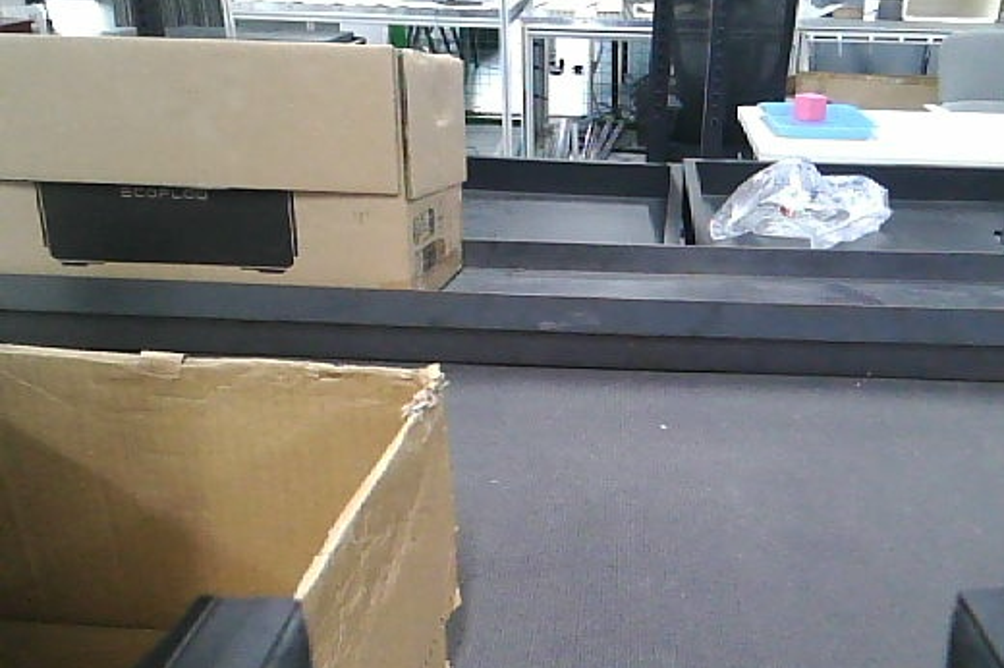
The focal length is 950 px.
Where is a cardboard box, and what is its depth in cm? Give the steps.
Pixel: (203, 159)
Edge pixels: (226, 279), (235, 42)
Size in the image = √((235 - 226)² + (279 - 42)²) = 237 px
Real size ≈ 22.8 cm
Depth = focal length × real size / size in the image = 950 × 22.8 / 237 = 91.4 cm
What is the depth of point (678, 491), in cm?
75.5
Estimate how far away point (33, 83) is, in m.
0.85
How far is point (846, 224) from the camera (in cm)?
157.1
